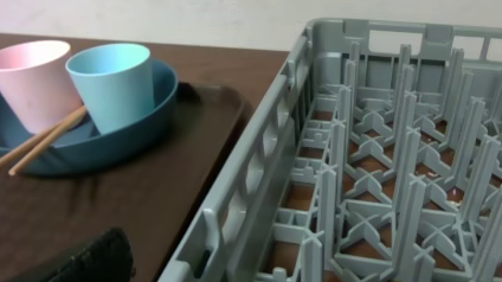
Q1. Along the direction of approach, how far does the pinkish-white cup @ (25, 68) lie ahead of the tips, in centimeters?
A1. Roughly 27 centimeters.

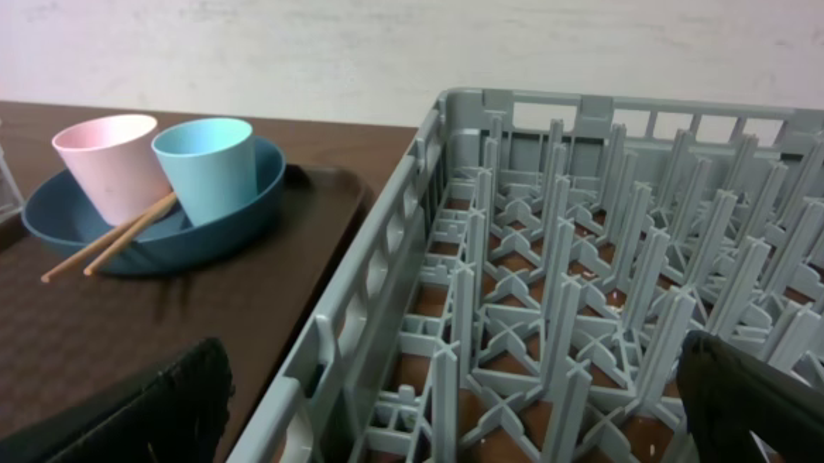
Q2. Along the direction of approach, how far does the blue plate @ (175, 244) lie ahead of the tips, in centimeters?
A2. Roughly 22 centimeters.

